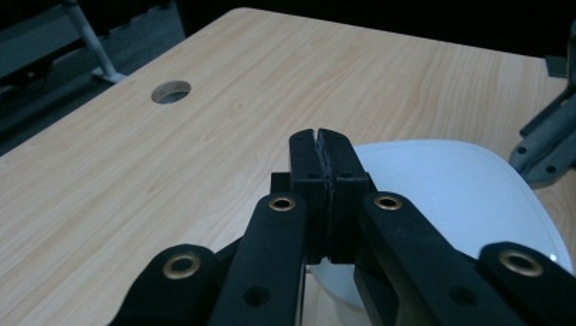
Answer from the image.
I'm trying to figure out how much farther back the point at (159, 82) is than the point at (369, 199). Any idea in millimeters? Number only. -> 326
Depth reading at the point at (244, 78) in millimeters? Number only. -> 391
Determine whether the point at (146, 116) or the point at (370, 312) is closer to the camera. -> point at (370, 312)
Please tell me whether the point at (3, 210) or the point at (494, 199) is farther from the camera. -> point at (3, 210)
